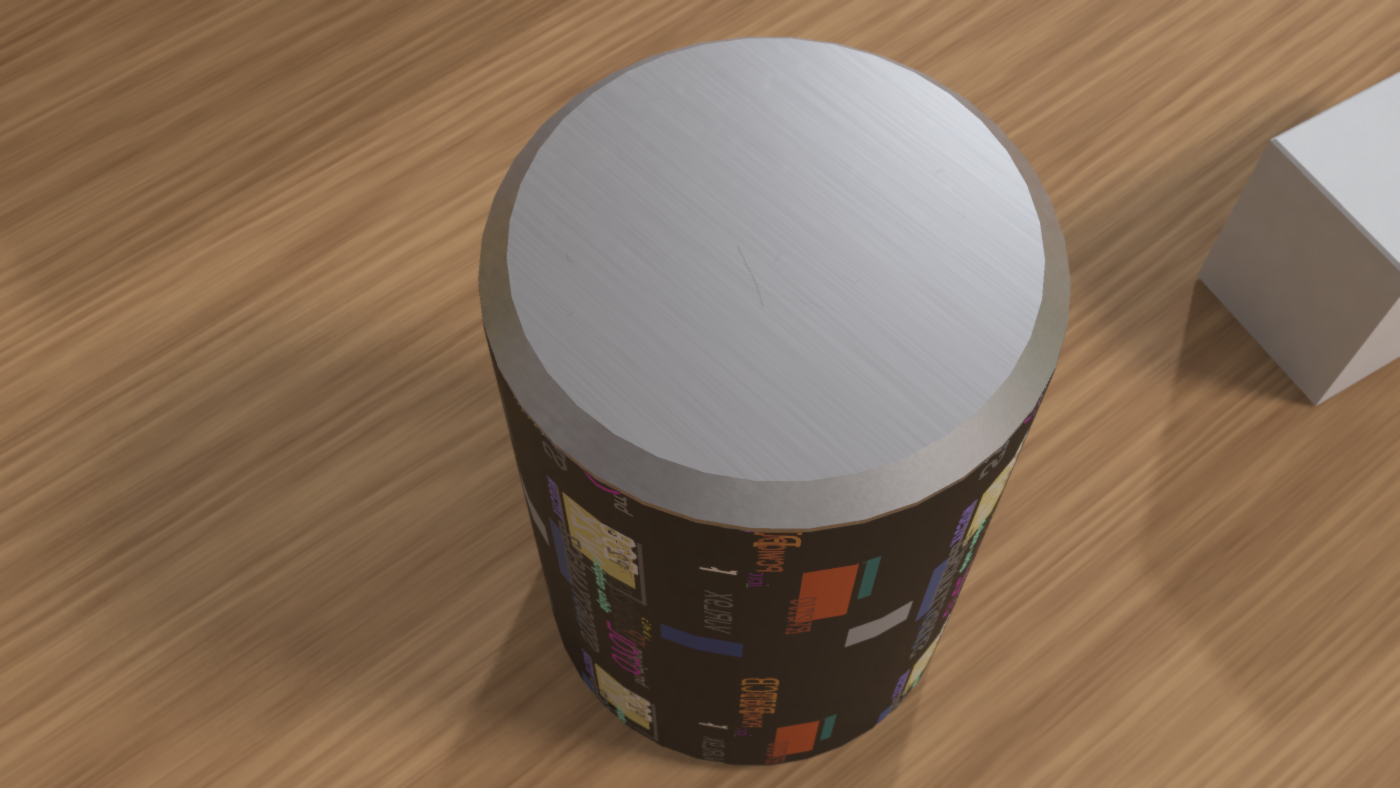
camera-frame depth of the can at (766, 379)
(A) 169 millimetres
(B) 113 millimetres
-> A
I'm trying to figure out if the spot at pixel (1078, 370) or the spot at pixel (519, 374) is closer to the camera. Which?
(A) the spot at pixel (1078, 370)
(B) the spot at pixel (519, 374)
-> B
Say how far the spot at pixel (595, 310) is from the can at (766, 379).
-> 22 millimetres
